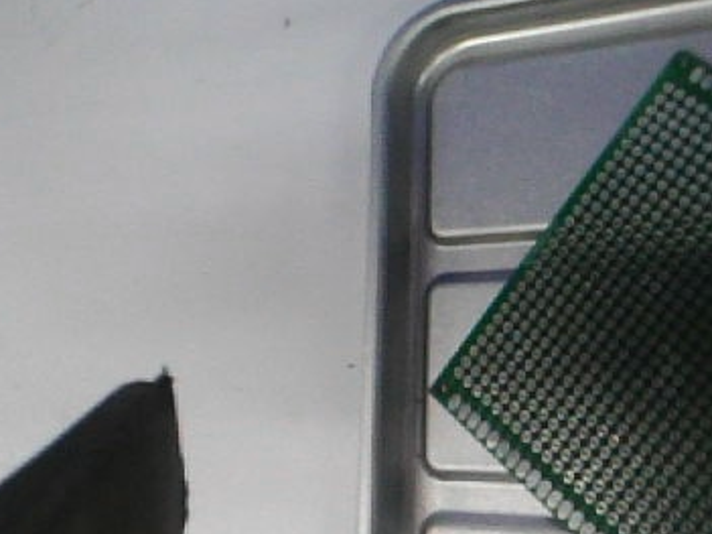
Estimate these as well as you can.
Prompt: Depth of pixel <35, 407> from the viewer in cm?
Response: Approximately 25.3 cm.

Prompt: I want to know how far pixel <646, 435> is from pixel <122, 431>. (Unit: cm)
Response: Approximately 10.2 cm.

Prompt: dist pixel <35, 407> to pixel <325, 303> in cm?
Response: Approximately 8.3 cm.

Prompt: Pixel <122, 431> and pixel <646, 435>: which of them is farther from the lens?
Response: Pixel <646, 435>.

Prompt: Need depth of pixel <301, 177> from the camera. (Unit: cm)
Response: Approximately 22.4 cm.

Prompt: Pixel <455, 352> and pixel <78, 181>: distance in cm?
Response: Approximately 11.6 cm.

